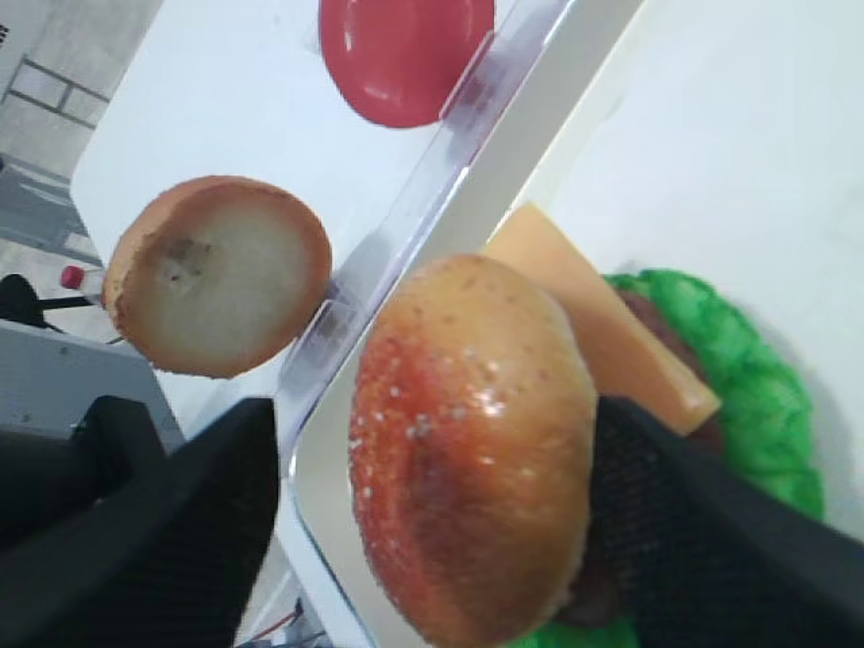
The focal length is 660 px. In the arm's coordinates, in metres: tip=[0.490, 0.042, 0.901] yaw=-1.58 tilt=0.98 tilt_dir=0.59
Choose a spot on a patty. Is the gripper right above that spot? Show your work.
Patty: at (596, 600)
Spot straight below the gripper: (447, 441)
Error right in the picture ≈ -0.005 m (measured in the arm's xy plane; from this camera angle, the point appears right of the landing spot)
Error up in the picture ≈ -0.029 m
Picture right, in the arm's axes = (cos(yaw), sin(yaw)) = (cos(-1.58), sin(-1.58)) = (-0.009, -1.000)
Picture up, in the arm's axes = (-sin(yaw), cos(yaw)) = (1.000, -0.009)
Move = error right * picture right + error up * picture up = -0.005 * (-0.009, -1.000) + (-0.029) * (1.000, -0.009) = (-0.029, 0.005) m
New position = tip + move = (0.490, 0.042) + (-0.029, 0.005) = (0.461, 0.047) m
Distance to move = sqrt((-0.029)^2 + 0.005^2) = 0.029 m
Lined up (within 0.02 m)? 0.029 >= 0.02, so no
